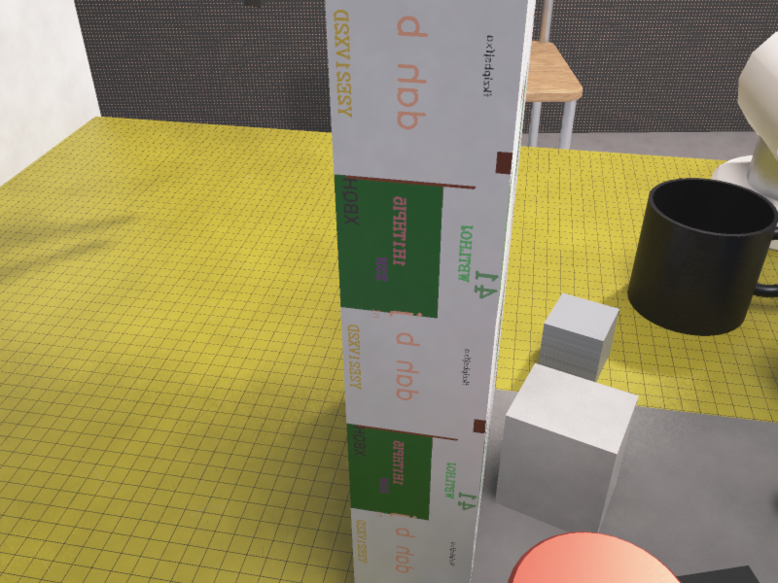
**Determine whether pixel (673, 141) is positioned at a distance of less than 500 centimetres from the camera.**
Yes

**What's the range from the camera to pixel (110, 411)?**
49.2 centimetres

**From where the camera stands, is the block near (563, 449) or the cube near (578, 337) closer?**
The block

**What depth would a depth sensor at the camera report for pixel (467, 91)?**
21.6 centimetres

